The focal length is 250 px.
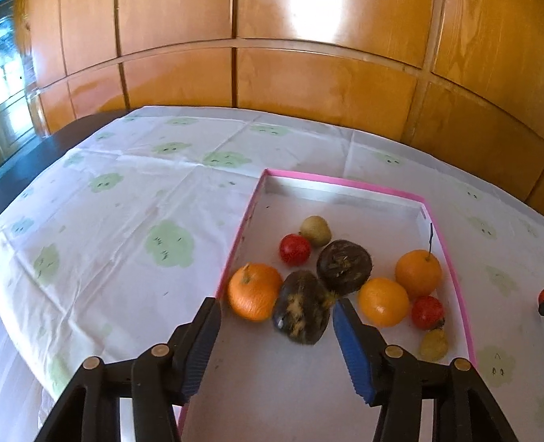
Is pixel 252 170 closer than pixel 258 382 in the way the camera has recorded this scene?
No

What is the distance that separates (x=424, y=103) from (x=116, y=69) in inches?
31.71

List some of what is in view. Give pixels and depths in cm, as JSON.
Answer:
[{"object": "pink-rimmed tray", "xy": [444, 257], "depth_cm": 18.2}, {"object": "dark brown fruit", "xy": [302, 308], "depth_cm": 13.1}]

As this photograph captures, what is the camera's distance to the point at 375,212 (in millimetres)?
256

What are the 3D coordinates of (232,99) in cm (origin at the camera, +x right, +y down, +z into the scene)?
(-9.1, -27.9, 51.1)

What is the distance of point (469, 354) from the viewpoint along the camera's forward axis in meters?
0.114

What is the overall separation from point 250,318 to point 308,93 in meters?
0.449

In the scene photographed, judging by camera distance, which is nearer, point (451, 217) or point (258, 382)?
point (258, 382)

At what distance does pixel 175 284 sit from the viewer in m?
0.187

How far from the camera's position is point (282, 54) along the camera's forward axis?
0.407 metres

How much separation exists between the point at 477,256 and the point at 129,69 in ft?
2.834

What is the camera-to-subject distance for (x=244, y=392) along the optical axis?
0.127m

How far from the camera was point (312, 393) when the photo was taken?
0.417ft

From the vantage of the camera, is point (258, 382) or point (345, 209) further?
point (345, 209)

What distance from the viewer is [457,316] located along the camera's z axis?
14.3 cm

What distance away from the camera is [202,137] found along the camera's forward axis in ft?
1.253

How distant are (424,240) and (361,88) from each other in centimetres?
32.9

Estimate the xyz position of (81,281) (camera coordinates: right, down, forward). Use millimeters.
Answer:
(-183, 54, 178)
